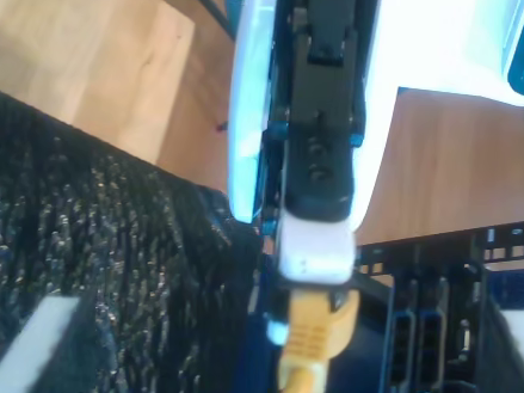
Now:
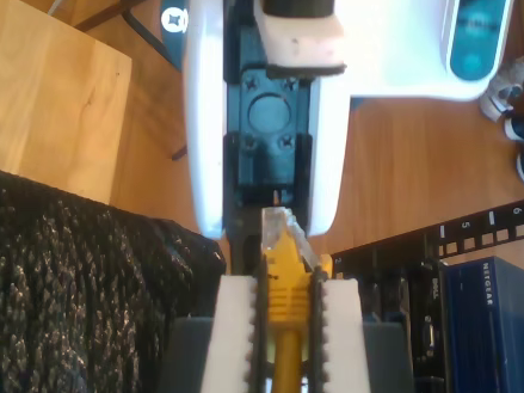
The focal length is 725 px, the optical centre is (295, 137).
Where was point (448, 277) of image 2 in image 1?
[491, 283]
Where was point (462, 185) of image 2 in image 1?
[505, 191]
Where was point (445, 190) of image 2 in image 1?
[487, 194]
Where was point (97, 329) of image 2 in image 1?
[131, 287]
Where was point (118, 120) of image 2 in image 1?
[174, 82]
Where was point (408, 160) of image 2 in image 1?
[453, 159]
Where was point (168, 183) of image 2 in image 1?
[212, 152]
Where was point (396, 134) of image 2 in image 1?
[444, 131]
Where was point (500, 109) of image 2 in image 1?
out of view
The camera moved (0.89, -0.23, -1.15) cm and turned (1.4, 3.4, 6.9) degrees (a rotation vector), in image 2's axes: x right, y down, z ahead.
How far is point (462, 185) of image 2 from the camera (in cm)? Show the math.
Same point in image 1: (505, 191)
Lens distortion: small
Without the rotation = (505, 191) rotated by (-1.4, -3.4, -6.9) degrees = (465, 185)
Shift in x = 465 - 462 = 3 px, too small to triangulate
Depth ≈ 304.0 cm
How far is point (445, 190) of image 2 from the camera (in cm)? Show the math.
Same point in image 1: (487, 194)
Lens distortion: small
Without the rotation = (487, 194) rotated by (-1.4, -3.4, -6.9) degrees = (448, 190)
Shift in x = 448 - 445 = 3 px, too small to triangulate
Depth ≈ 293.0 cm
